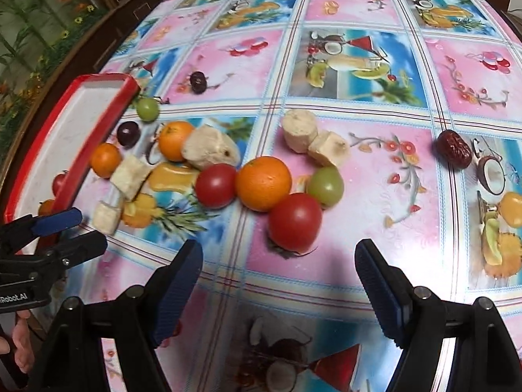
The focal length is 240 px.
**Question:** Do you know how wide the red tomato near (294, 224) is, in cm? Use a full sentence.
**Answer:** A gripper closing on the red tomato near (294, 224) needs an opening of about 2.9 centimeters.

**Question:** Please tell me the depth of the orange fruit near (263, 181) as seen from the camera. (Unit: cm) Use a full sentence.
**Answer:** The distance between the lens and the orange fruit near (263, 181) is 14.1 centimeters.

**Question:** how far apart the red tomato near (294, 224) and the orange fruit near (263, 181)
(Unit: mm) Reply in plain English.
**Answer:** Straight-line distance, the red tomato near (294, 224) to the orange fruit near (263, 181): 31 millimeters.

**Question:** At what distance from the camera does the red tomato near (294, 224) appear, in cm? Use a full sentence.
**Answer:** The camera sees the red tomato near (294, 224) at a depth of 12.8 centimeters.

